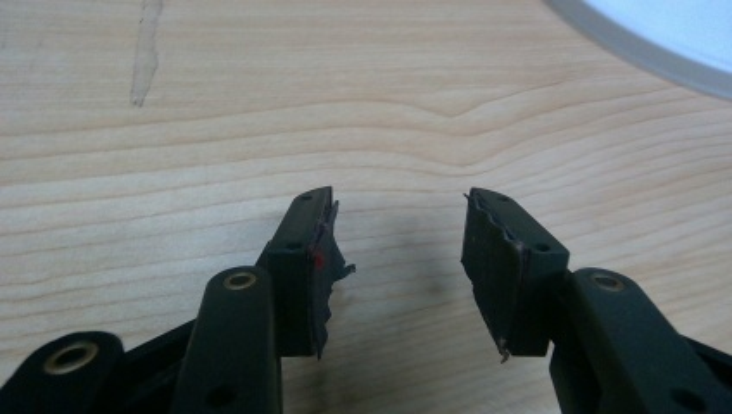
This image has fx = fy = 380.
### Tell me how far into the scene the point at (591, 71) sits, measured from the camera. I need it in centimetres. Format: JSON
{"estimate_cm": 17.7}

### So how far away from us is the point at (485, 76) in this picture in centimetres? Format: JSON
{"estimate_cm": 16.8}

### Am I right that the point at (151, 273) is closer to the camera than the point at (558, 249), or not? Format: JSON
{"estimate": false}

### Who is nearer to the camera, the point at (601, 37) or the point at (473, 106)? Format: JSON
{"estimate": "point at (473, 106)"}

